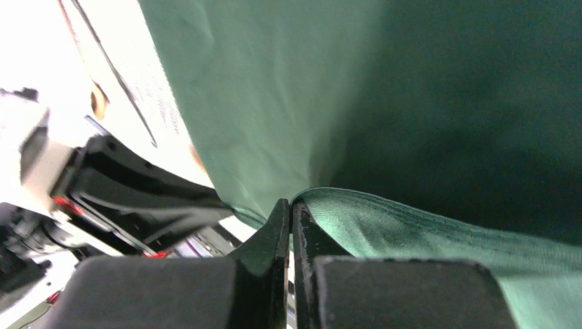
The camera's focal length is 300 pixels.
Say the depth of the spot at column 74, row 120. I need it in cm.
64.2
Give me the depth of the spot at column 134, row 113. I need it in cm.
35.4
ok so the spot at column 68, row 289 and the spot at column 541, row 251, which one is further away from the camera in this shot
spot at column 541, row 251
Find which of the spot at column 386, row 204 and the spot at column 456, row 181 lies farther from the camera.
spot at column 386, row 204
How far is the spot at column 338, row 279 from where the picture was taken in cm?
3.2
